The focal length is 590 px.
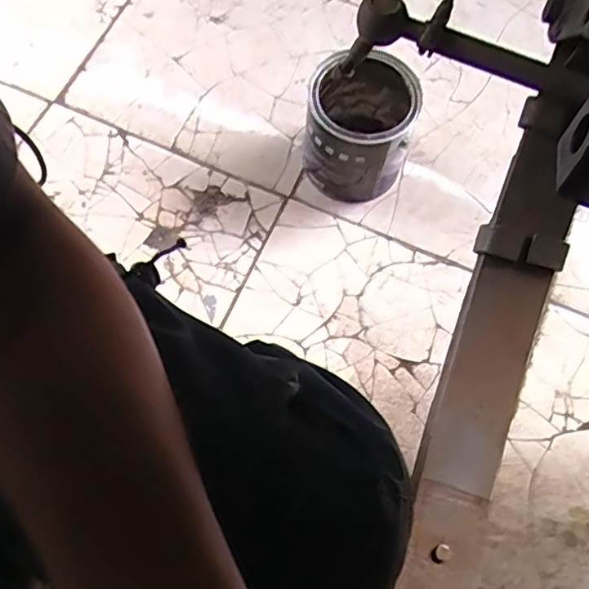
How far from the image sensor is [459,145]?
92.6cm

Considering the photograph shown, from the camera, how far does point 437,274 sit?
842 millimetres

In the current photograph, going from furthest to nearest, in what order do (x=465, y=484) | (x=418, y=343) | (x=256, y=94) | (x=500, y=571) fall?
(x=256, y=94)
(x=418, y=343)
(x=500, y=571)
(x=465, y=484)

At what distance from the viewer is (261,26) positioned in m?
0.942

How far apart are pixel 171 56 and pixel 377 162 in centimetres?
37.3

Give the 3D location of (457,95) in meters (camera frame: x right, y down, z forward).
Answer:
(0.247, -0.300, 0.898)

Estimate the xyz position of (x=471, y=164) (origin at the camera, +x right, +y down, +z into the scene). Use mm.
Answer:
(277, -203, 927)

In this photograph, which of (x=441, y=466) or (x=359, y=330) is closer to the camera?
(x=441, y=466)

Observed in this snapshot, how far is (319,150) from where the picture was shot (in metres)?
0.796

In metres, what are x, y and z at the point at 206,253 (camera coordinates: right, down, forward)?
(-0.126, -0.058, 0.840)

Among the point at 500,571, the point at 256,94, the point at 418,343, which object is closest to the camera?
the point at 500,571

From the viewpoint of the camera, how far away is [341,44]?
87.4 cm

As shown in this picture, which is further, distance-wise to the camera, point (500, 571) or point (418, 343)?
point (418, 343)

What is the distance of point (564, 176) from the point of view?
1.198 feet

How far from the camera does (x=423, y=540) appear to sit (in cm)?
48.1

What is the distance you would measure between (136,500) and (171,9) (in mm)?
902

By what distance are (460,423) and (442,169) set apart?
589 millimetres

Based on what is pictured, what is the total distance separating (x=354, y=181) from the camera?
2.669 feet

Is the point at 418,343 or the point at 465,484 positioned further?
the point at 418,343

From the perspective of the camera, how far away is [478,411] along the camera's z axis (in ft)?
1.662

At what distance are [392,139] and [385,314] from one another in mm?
238

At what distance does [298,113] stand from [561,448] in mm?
579

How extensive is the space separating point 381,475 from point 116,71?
821mm
